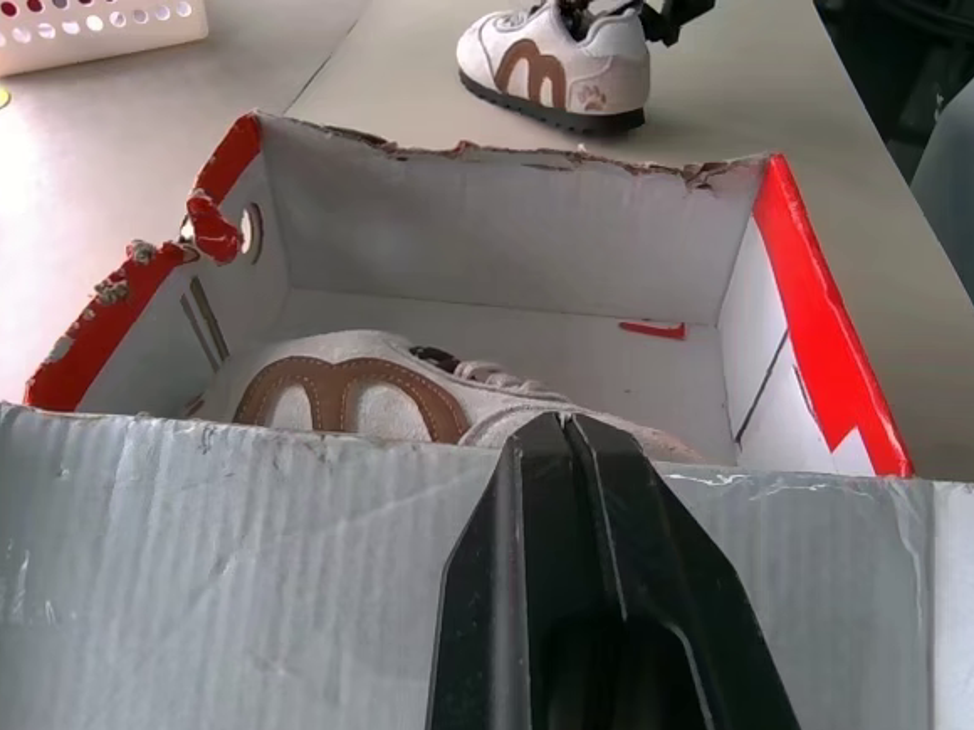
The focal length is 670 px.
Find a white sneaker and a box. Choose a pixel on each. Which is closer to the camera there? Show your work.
White sneaker: at (555, 62), depth ≈ 34.2 cm
Box: at (667, 294), depth ≈ 24.5 cm
Comparison: 24.5 < 34.2
Closer: box
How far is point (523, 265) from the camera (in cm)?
24.2
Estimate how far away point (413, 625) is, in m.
0.101
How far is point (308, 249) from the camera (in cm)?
24.5
